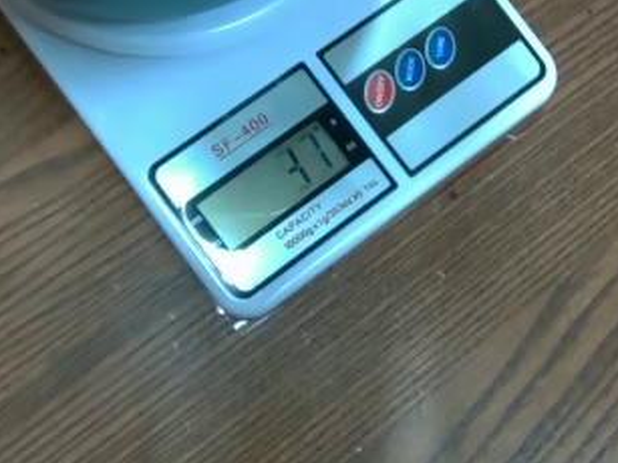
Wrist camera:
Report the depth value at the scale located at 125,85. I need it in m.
0.228
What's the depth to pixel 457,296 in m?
0.236
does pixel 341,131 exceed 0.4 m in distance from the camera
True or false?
false
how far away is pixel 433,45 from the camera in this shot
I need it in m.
0.239
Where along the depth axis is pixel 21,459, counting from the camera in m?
0.219
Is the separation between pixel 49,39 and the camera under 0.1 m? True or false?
false
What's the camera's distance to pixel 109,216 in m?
0.240
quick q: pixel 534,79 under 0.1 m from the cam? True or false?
false
